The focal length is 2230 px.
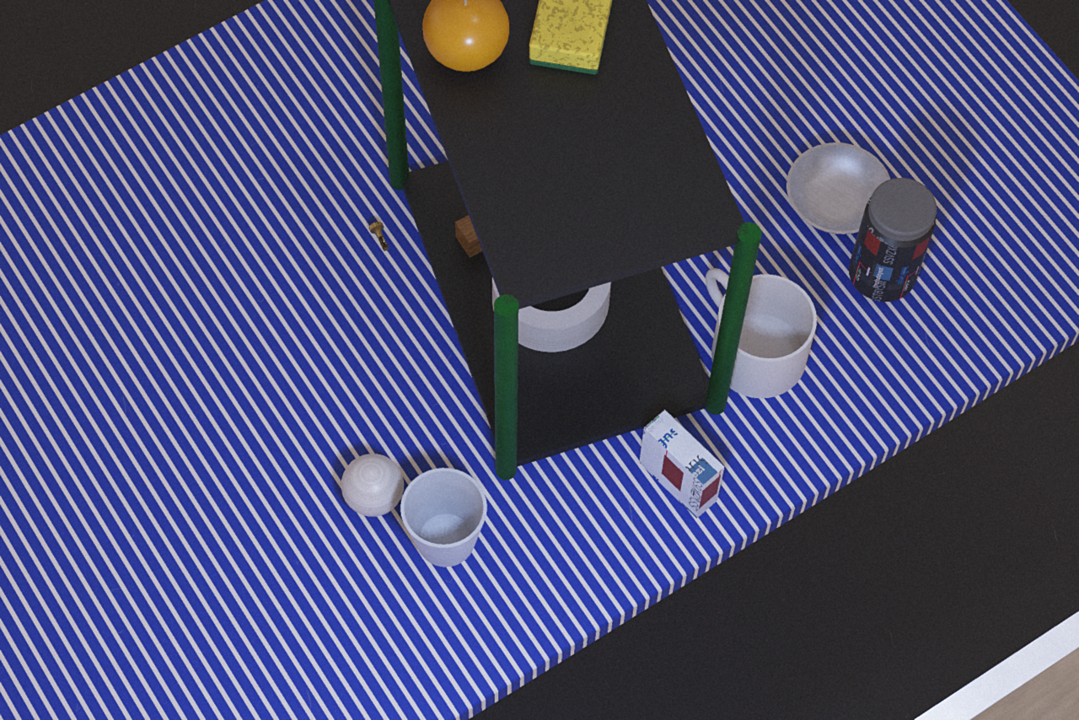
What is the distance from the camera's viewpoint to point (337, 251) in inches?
84.93

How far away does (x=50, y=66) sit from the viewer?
3.23m

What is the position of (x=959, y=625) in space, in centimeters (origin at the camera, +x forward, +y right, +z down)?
(286.8, 54.1, 34.2)

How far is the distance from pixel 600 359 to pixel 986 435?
1.05 meters

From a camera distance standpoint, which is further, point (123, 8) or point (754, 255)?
point (123, 8)

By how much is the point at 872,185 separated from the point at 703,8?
0.882ft

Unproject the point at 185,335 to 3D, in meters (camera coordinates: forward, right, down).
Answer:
(2.115, -0.336, -0.024)

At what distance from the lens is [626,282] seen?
213.2 cm

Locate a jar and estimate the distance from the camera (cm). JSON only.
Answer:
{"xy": [893, 239], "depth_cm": 203.8}

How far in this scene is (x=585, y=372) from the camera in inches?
82.21

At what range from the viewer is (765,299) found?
210.1 centimetres

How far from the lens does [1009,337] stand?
6.974ft

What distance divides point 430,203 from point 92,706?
1.903 feet

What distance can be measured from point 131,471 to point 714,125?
670mm

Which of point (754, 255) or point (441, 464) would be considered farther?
point (441, 464)

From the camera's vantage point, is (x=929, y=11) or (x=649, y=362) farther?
(x=929, y=11)

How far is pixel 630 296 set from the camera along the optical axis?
2125 millimetres

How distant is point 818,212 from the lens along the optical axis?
7.151 ft

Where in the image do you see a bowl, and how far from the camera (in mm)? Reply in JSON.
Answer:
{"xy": [834, 185], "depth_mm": 2193}
